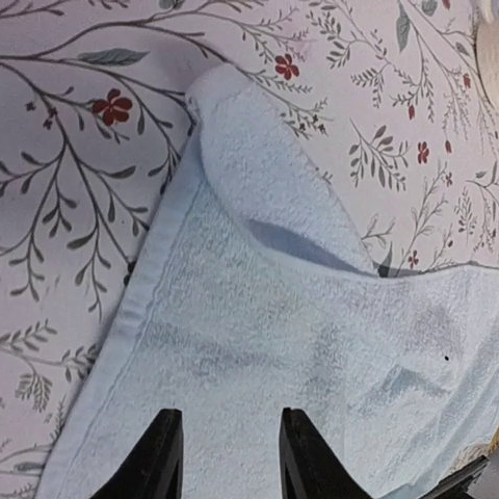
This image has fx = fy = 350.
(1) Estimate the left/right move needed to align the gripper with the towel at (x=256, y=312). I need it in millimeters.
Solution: About 13 mm to the right.
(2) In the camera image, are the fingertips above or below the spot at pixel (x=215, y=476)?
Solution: In the camera image, the fingertips are above the spot at pixel (x=215, y=476).
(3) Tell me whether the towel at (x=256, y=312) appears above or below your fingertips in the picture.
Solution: The towel at (x=256, y=312) appears above the fingertips in the picture.
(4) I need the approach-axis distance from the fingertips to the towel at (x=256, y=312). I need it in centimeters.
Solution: Still 9.0 cm.
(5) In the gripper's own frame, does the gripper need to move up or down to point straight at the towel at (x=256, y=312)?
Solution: The gripper should go down.
